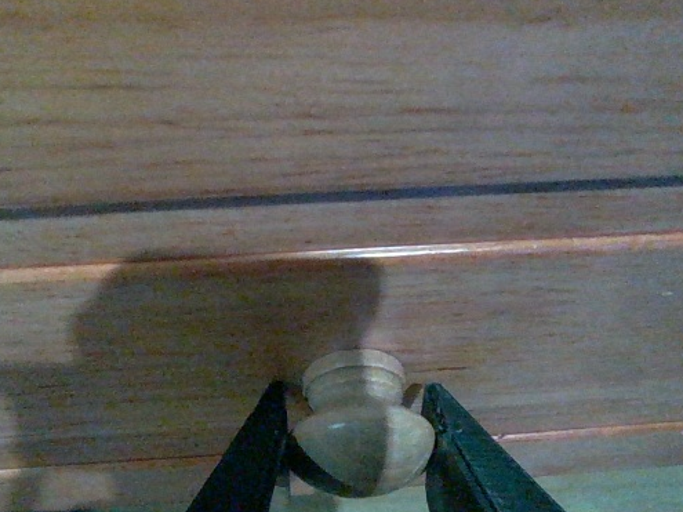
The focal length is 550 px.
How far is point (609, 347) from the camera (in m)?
0.100
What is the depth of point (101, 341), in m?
0.085
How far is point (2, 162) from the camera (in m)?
0.062
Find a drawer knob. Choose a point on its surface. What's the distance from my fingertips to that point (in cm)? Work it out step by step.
Where the fingertips would meet: pixel (352, 402), depth: about 10.2 cm
Drawer knob: pixel (360, 436), depth: about 8.3 cm
Ahead = object depth - fingertip depth = 8.3 - 10.2 = -1.9 cm
Right of the fingertips: about 0.0 cm
Down from the fingertips: about 0.1 cm
Total distance = sqrt(ahead^2 + right^2 + down^2) = sqrt((-1.9)^2 + 0.0^2 + 0.1^2) = 1.9 cm
